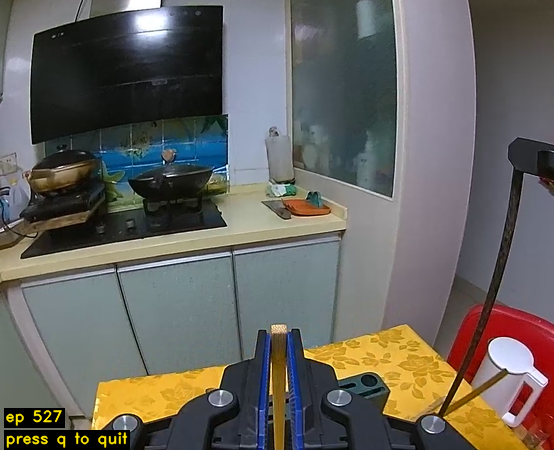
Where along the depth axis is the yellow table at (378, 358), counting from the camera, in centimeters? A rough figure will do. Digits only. 52
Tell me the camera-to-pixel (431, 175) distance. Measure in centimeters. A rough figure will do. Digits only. 76
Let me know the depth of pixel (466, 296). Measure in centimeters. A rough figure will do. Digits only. 189
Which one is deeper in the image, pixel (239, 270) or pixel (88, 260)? pixel (239, 270)
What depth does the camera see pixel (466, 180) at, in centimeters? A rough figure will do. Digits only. 81
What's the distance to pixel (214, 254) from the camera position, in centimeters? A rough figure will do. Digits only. 91
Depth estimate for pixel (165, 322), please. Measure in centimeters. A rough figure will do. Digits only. 91
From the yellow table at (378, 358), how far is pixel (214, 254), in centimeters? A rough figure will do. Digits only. 57
